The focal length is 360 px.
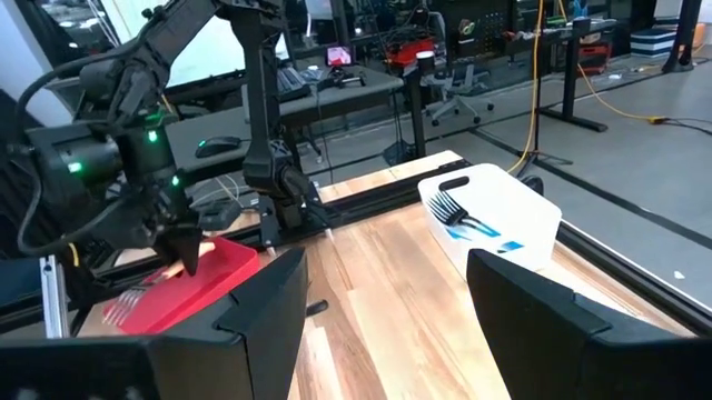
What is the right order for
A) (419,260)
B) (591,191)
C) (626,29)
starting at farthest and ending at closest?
(626,29) → (591,191) → (419,260)

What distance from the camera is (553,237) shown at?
460mm

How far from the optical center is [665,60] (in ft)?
13.053

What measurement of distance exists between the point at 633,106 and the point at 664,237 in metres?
2.034

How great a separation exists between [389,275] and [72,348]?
1.704 ft

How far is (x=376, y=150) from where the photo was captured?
3253 mm

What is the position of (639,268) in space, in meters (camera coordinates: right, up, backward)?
(0.340, -0.085, -0.439)

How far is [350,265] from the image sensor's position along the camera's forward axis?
0.578m

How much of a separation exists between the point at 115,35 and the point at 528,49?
10.012ft

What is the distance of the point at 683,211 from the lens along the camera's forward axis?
184.4 centimetres

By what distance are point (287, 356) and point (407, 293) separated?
0.436 metres

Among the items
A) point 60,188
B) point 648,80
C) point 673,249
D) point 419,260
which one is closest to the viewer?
point 60,188

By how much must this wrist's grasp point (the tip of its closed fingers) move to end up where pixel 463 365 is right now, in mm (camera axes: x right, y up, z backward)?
(99, -162, -281)

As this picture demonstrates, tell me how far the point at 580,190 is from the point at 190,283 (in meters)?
2.282

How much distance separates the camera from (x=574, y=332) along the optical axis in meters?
0.062

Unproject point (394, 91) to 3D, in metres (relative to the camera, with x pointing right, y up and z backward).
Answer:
(0.092, 0.314, -1.050)

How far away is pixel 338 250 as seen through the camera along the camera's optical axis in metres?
0.620

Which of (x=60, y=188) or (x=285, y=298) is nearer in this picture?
(x=285, y=298)

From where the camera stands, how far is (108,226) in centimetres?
38.7

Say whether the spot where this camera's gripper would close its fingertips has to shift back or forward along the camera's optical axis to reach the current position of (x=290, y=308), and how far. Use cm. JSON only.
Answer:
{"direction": "back", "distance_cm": 2.6}

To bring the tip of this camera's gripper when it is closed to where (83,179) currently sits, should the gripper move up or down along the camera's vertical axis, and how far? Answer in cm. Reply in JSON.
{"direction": "up", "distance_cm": 3.9}

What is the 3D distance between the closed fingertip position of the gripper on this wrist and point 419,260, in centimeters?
46.2

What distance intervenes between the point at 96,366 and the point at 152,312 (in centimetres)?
53.3

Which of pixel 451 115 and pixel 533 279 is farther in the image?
pixel 451 115

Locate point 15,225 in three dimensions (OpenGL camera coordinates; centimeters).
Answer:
(-50.4, -3.7, -51.7)

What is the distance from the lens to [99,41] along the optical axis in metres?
2.970
